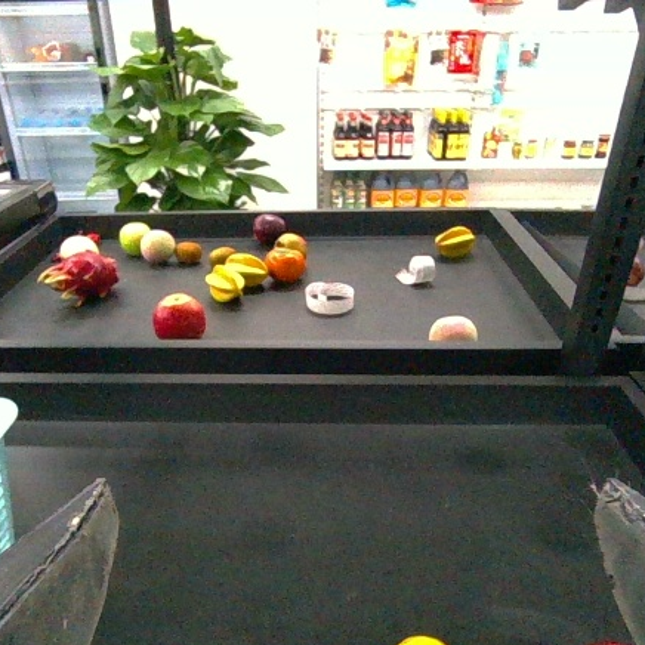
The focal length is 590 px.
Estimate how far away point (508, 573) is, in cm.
61.9
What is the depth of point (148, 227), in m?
1.536
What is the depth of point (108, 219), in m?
1.544
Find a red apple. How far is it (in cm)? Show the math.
Position in the image: (178, 314)
Opposite edges: (153, 315), (204, 315)
Size in the image = 204 − 153 = 51 px
Actual size ≈ 9.0 cm
Distance = focal length × actual size / size in the image = 590 × 9.0 / 51 = 104.1 cm
